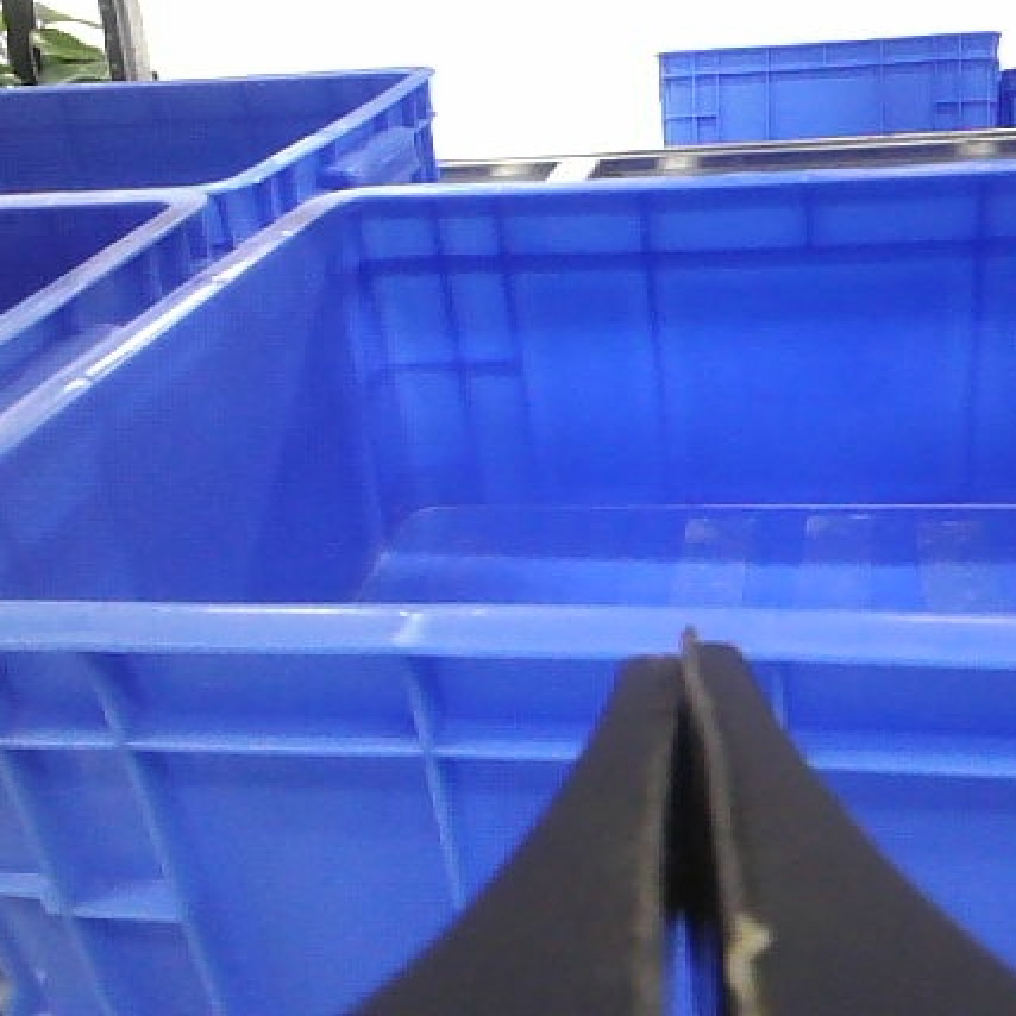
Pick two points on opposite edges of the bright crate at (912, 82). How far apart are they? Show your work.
Real span ~ 42.0 cm
Edge pixels: (662, 100), (996, 79)
Apparent span = sqrt((996 - 662)**2 + (100 - 79)**2) = 335 px
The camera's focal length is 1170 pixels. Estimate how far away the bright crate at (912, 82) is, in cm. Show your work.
Depth = focal length * real span / apparent span = 1170 * 42.0 / 335 = 146.7 cm
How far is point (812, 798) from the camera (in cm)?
8.5
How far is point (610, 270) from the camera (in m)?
0.509
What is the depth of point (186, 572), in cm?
38.6
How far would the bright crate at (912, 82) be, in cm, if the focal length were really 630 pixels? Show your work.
Depth = focal length * real span / apparent span = 630 * 42.0 / 335 = 79.0 cm
